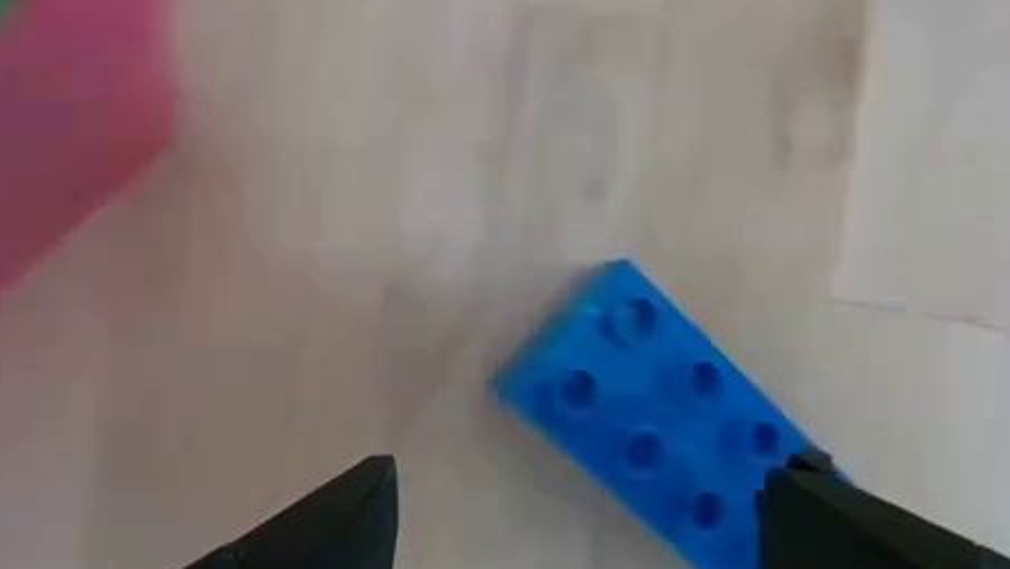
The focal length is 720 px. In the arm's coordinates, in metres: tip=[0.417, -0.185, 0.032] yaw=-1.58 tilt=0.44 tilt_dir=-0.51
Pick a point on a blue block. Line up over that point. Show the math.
Blue block: at (663, 437)
Spot straight below the gripper: (519, 458)
Error right in the image ≈ 0.021 m
Error up in the image ≈ 0.005 m
Image right, in the arm's axes = (cos(yaw), sin(yaw)) = (cos(-1.58), sin(-1.58)) = (-0.009, -1.000)
Image up, in the arm's axes = (-sin(yaw), cos(yaw)) = (1.000, -0.009)
Move = error right × image right + error up × image up = 0.021 × (-0.009, -1.000) + 0.005 × (1.000, -0.009) = (0.005, -0.021) m
New position = tip + move = (0.417, -0.185) + (0.005, -0.021) = (0.422, -0.206) m
Distance to move = √(0.005² + (-0.021)²) = 0.022 m
Lined up before moving (within 0.02 m)? 0.022 ≥ 0.02, so no
